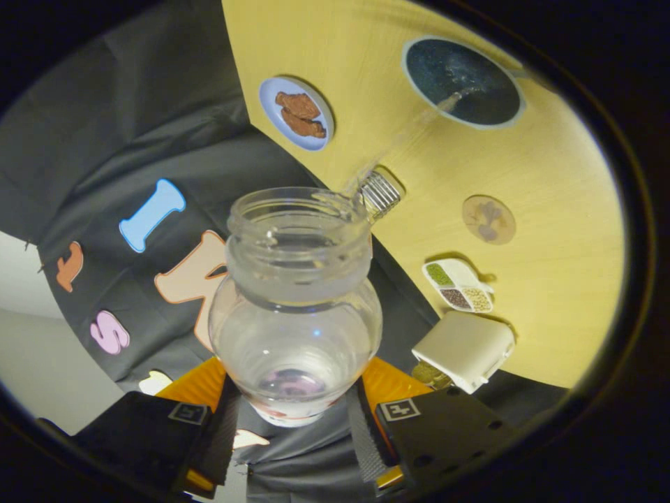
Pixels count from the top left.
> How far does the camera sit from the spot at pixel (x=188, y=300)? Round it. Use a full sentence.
The spot at pixel (x=188, y=300) is at a depth of 60 cm.
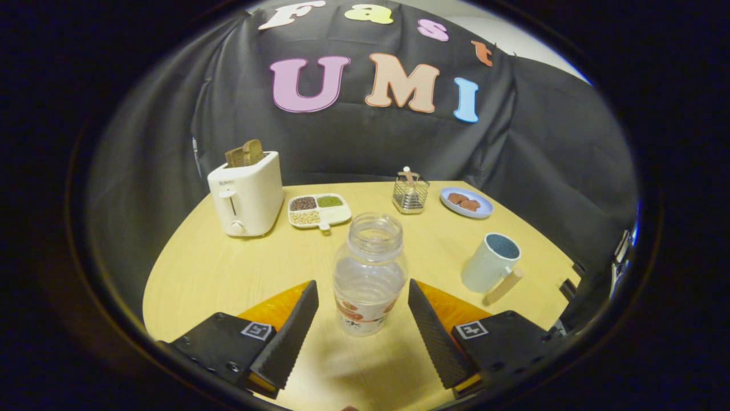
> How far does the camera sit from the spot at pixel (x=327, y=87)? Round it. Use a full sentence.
The spot at pixel (x=327, y=87) is at a depth of 53 cm.
